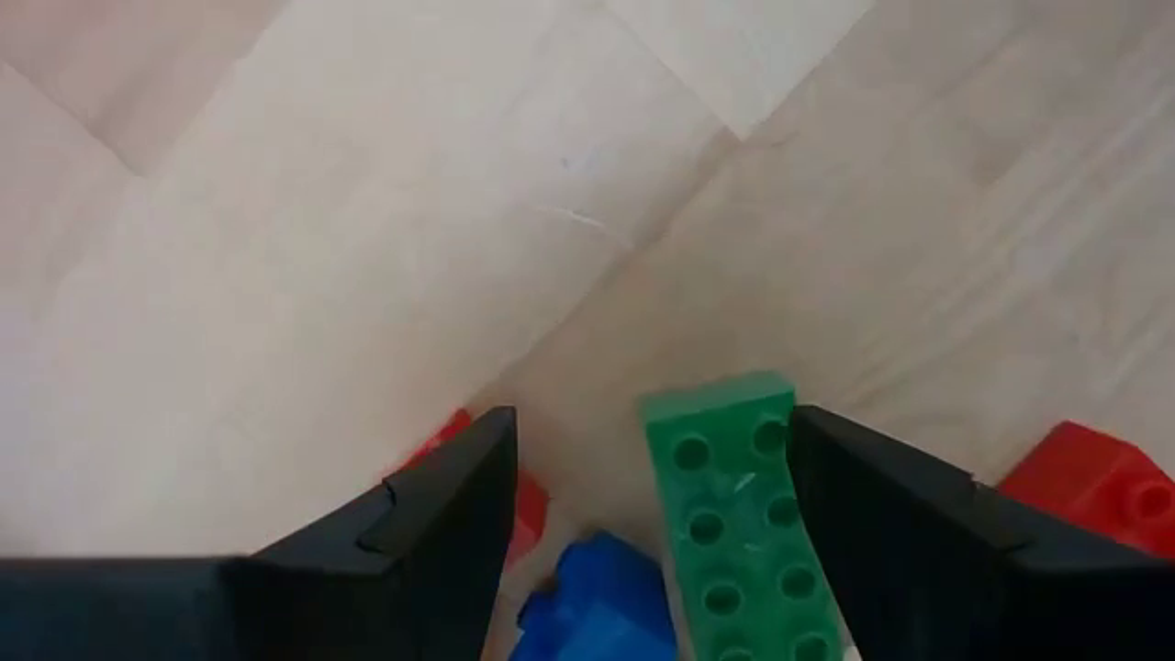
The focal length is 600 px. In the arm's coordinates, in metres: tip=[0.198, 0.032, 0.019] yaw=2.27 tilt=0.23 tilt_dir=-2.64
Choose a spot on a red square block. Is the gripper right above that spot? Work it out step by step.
Red square block: pixel (1087, 478)
Going straight down, the gripper lands at: (630, 402)
Error right in the picture: about 0.099 m
Error up in the picture: about -0.014 m
Picture right, in the arm's axes = (cos(yaw), sin(yaw)) = (cos(2.27), sin(2.27)) = (-0.644, 0.765)
Picture up, in the arm's axes = (-sin(yaw), cos(yaw)) = (-0.765, -0.644)
Move = error right * picture right + error up * picture up = 0.099 * (-0.644, 0.765) + (-0.014) * (-0.765, -0.644) = (-0.053, 0.085) m
Goal = tip + move = (0.198, 0.032) + (-0.053, 0.085) = (0.145, 0.117) m
Distance to move = sqrt((-0.053)^2 + 0.085^2) = 0.100 m
Lined up (within 0.02 m)? 0.100 >= 0.02, so no
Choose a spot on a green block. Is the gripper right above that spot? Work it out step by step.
Green block: pixel (760, 608)
Going straight down, the gripper lands at: (630, 402)
Error right in the picture: about 0.027 m
Error up in the picture: about -0.042 m
Picture right, in the arm's axes = (cos(yaw), sin(yaw)) = (cos(2.27), sin(2.27)) = (-0.644, 0.765)
Picture up, in the arm's axes = (-sin(yaw), cos(yaw)) = (-0.765, -0.644)
Move = error right * picture right + error up * picture up = 0.027 * (-0.644, 0.765) + (-0.042) * (-0.765, -0.644) = (0.015, 0.048) m
Goal = tip + move = (0.198, 0.032) + (0.015, 0.048) = (0.213, 0.080) m
Distance to move = sqrt(0.015^2 + 0.048^2) = 0.050 m
Lined up (within 0.02 m)? 0.050 >= 0.02, so no
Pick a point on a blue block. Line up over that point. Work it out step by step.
Blue block: pixel (597, 621)
Going straight down, the gripper lands at: (630, 402)
Error right in the picture: about -0.008 m
Error up in the picture: about -0.043 m
Picture right, in the arm's axes = (cos(yaw), sin(yaw)) = (cos(2.27), sin(2.27)) = (-0.644, 0.765)
Picture up, in the arm's axes = (-sin(yaw), cos(yaw)) = (-0.765, -0.644)
Move = error right * picture right + error up * picture up = -0.008 * (-0.644, 0.765) + (-0.043) * (-0.765, -0.644) = (0.038, 0.022) m
Goal = tip + move = (0.198, 0.032) + (0.038, 0.022) = (0.236, 0.054) m
Distance to move = sqrt(0.038^2 + 0.022^2) = 0.044 m
Already lined up (within 0.02 m)? 0.044 >= 0.02, so no
